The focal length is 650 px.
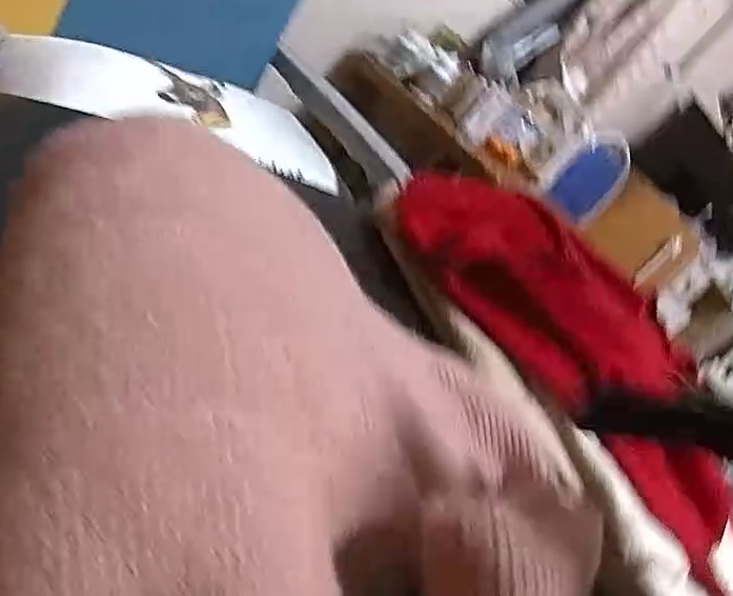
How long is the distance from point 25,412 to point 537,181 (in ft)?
5.41

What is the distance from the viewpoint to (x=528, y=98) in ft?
5.17

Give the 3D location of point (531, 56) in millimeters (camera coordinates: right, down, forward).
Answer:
(462, -678, 1671)

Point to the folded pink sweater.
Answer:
(192, 396)

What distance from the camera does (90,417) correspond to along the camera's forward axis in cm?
13.4

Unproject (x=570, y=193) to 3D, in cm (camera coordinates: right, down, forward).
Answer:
(66.3, -36.2, 203.7)

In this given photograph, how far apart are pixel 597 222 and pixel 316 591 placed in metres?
2.37

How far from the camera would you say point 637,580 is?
381 mm

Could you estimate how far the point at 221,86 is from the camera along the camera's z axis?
876 millimetres

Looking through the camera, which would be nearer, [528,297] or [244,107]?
[528,297]

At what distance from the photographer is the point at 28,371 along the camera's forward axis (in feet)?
0.46

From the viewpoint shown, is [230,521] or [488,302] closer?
[230,521]

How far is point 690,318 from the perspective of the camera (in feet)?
8.78

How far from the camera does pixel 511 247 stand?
0.53 m

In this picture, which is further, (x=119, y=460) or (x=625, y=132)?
(x=625, y=132)

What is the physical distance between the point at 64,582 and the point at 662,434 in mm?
185

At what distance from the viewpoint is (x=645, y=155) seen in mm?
2434

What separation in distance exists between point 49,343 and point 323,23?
4.638ft
